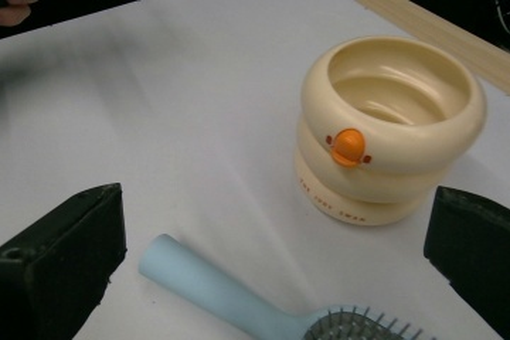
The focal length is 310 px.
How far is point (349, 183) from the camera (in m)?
0.19
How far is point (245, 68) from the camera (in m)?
0.34
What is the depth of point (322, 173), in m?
0.20
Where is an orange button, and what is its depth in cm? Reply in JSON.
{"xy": [346, 149], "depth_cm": 16.2}
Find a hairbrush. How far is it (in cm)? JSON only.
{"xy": [172, 265], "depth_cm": 20.1}
